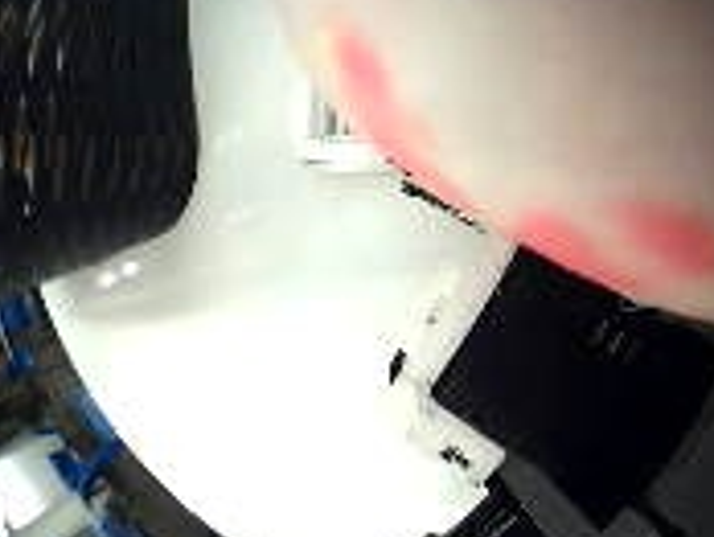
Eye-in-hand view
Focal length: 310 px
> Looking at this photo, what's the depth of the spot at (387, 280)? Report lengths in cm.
9.1 centimeters
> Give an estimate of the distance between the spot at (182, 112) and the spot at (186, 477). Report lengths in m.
0.253 meters
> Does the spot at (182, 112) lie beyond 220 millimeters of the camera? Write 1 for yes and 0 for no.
0
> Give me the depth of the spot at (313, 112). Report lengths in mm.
82 millimeters
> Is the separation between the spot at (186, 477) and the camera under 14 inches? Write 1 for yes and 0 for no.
1
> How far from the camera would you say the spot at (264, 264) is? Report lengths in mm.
109 millimeters
